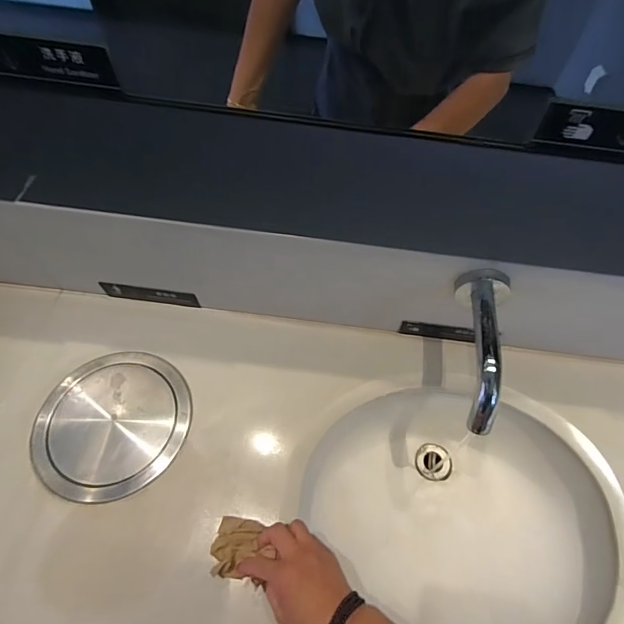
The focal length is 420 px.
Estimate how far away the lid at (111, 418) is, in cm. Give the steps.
Edge pixels: (31, 428), (189, 427)
True size ~ 21.5 cm
Apparent size = sqrt((189 - 31)**2 + (428 - 427)**2) = 158 px
Depth = focal length * true size / apparent size = 420 * 21.5 / 158 = 57.2 cm
